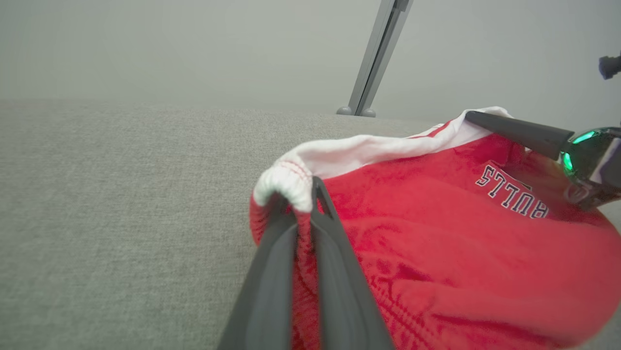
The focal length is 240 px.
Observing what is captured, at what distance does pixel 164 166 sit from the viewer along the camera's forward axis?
175 millimetres

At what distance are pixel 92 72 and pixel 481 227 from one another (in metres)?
0.689

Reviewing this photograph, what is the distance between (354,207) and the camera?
17.2cm

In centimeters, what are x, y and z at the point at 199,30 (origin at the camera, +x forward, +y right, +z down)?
(44.7, -21.4, -26.9)

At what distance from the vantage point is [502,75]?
600 mm

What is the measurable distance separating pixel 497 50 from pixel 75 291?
79.7cm

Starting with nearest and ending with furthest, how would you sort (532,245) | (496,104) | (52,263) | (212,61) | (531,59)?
(52,263)
(532,245)
(212,61)
(531,59)
(496,104)

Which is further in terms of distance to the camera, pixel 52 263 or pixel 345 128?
pixel 345 128

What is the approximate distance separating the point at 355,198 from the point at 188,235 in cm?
11.3

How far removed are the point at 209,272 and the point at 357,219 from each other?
96 mm

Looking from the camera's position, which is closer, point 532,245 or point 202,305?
point 202,305

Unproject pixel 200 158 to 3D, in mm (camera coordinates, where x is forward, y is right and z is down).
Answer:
(190, -89, -10)

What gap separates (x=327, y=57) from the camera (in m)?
0.516

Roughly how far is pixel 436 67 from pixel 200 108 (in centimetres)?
55.5

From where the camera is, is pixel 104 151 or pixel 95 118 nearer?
pixel 104 151

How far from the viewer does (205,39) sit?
458mm

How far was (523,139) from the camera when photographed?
8.16 inches

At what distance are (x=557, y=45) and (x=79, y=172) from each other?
934 mm

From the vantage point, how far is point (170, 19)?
42.7 cm

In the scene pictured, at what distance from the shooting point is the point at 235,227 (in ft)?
0.481

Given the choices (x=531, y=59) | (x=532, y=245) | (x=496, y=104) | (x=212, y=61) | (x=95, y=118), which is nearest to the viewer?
(x=532, y=245)

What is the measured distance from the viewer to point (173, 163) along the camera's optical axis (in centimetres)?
17.9

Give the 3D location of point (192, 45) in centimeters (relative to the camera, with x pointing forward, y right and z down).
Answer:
(46.2, -23.4, -24.8)
